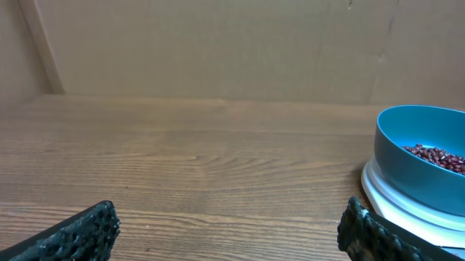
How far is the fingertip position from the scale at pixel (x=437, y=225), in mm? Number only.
283

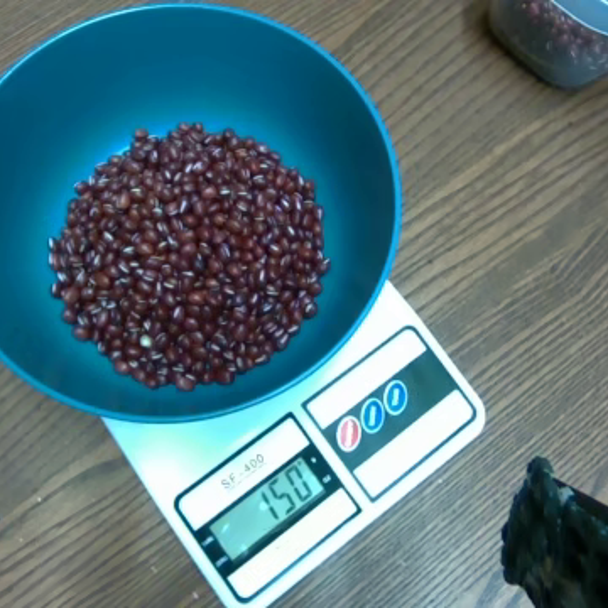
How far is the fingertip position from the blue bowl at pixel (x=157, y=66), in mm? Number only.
210

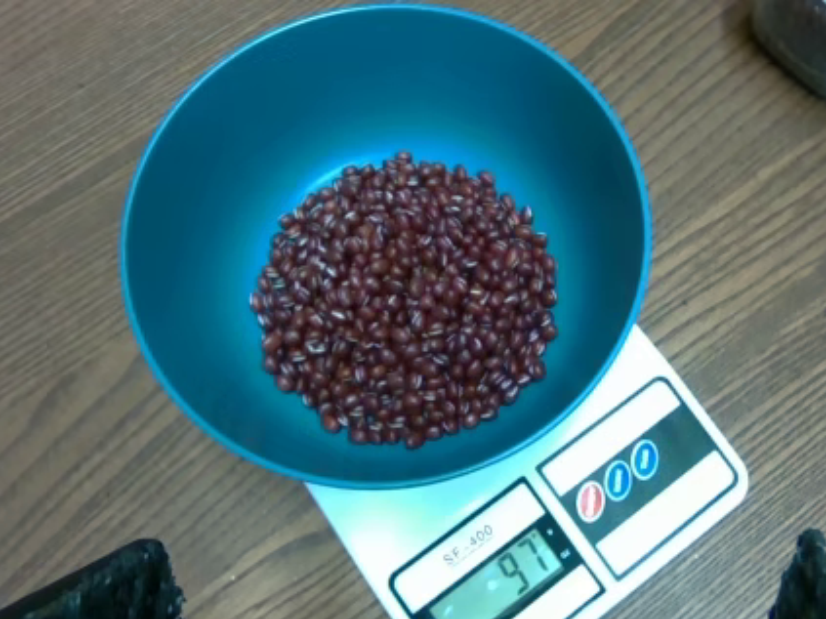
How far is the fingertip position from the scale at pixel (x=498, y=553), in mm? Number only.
165

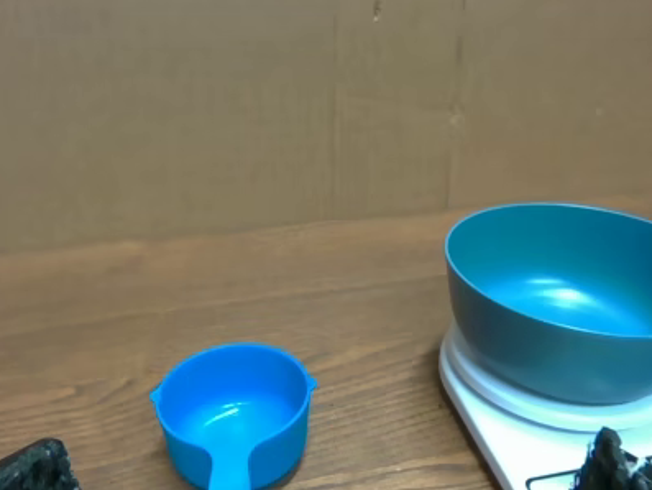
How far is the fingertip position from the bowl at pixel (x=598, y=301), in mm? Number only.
351

